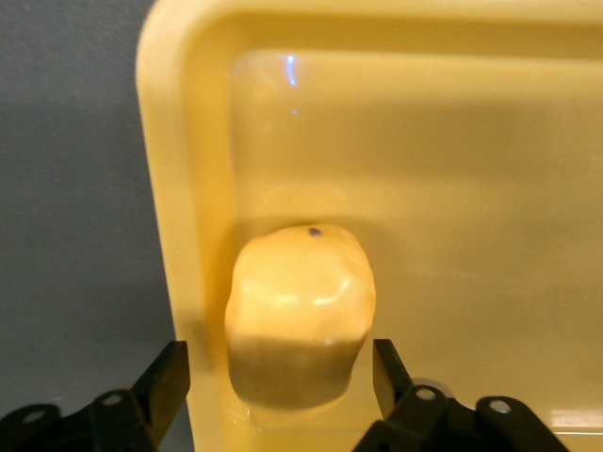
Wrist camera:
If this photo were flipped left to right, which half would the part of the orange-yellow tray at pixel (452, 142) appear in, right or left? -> Left.
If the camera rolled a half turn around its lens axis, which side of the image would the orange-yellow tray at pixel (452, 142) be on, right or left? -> Left.
